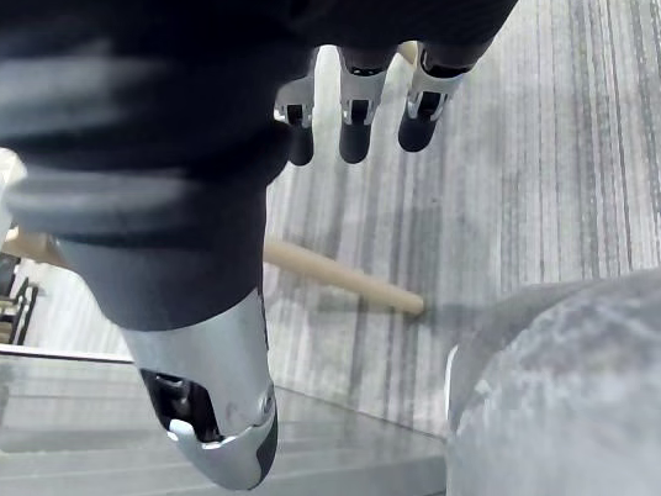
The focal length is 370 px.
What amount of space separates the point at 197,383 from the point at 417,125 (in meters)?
0.15

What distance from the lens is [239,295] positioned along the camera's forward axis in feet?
0.20

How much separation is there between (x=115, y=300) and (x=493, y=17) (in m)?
0.09

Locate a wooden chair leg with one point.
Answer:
(343, 279)

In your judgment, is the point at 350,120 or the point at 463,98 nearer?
the point at 350,120

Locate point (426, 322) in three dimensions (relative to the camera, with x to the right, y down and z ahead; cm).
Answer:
(11.7, 9.2, 46.8)

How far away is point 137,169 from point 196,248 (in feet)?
0.04

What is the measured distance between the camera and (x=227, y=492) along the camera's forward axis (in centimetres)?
23.0

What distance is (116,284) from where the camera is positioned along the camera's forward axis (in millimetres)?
53

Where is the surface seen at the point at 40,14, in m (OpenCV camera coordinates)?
(-0.029, -0.024, 0.036)

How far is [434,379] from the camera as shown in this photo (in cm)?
43.5

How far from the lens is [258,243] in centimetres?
6.1

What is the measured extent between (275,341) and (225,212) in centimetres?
67.0

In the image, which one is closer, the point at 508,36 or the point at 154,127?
the point at 154,127

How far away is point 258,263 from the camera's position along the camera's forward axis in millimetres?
63

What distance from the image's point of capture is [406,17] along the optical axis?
6.5 centimetres

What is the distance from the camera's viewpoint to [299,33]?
0.05 m

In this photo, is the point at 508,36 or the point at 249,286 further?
the point at 508,36
